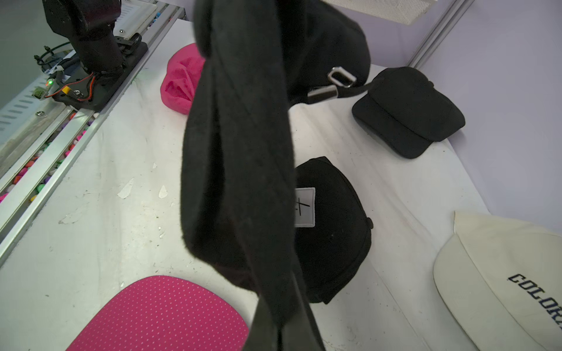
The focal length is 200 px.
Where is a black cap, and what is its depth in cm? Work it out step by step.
Position in the image: (412, 116)
Endpoints: (385, 141), (433, 85)
Size in pixels = sqrt((433 - 385)**2 + (141 - 85)**2) = 74 px
Physical size ~ 16.3 cm
Depth = focal length * physical size / size in pixels = 200 * 16.3 / 74 = 44.1 cm
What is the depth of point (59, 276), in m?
0.211
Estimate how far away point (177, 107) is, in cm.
33.8
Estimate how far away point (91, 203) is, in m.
0.254
